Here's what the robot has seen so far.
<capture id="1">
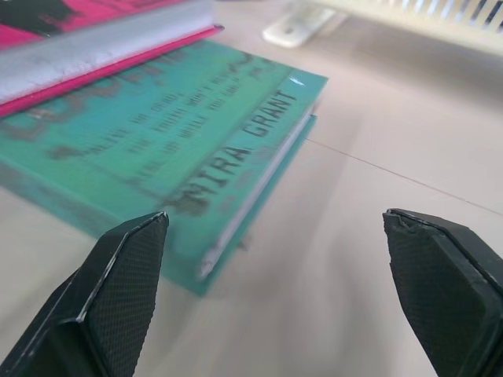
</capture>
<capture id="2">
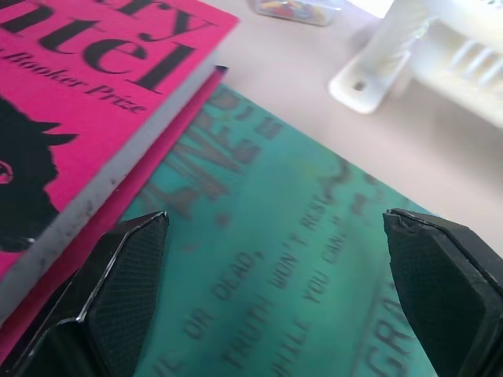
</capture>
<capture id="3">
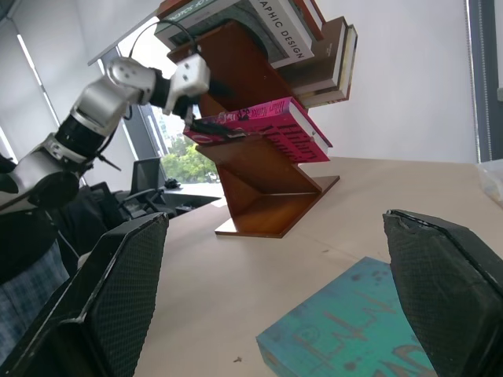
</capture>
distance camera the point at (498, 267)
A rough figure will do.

6 centimeters.

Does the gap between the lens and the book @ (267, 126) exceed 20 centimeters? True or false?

True.

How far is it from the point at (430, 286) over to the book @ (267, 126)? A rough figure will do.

43 centimeters.

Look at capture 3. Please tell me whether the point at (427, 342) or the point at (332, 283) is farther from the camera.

The point at (332, 283).

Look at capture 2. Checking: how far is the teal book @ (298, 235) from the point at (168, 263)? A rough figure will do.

5 centimeters.

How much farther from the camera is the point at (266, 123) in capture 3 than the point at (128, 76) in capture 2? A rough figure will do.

37 centimeters.

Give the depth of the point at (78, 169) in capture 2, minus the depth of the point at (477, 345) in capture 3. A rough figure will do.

2 centimeters.

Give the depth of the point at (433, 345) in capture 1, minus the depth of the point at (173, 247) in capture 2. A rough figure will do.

-3 centimeters.

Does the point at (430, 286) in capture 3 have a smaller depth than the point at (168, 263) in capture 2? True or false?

True.

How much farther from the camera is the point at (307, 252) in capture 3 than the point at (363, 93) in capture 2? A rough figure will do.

22 centimeters.

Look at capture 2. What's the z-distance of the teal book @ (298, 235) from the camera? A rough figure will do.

11 centimeters.

